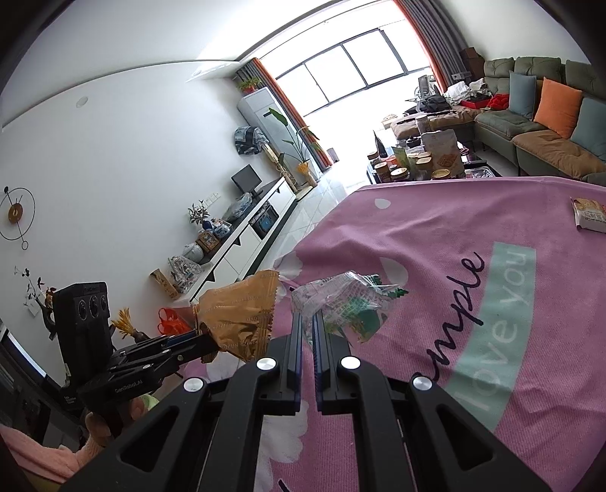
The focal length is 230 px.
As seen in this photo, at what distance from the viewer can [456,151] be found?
2.541 feet

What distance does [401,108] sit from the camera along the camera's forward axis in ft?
11.419

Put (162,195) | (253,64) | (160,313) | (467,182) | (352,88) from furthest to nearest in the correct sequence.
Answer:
(352,88) → (253,64) → (162,195) → (160,313) → (467,182)

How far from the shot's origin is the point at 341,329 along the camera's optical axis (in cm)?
13.2

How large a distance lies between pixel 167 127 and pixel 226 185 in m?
1.022

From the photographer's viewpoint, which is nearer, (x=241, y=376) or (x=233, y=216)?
(x=241, y=376)

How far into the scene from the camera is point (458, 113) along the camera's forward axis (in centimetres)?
148.2

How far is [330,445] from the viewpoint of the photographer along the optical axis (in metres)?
0.127

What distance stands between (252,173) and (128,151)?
5.271ft

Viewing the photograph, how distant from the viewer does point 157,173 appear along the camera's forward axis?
70.03 inches

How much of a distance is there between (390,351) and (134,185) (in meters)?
2.241

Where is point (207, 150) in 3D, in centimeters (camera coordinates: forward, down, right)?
(233.8, -131.7, -115.1)

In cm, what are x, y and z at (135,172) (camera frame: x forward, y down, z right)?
(157.3, -81.5, -154.0)

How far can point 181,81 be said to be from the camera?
201.5 cm

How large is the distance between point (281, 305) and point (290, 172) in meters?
3.266

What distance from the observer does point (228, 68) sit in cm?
248.2

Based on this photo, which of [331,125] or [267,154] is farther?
[331,125]
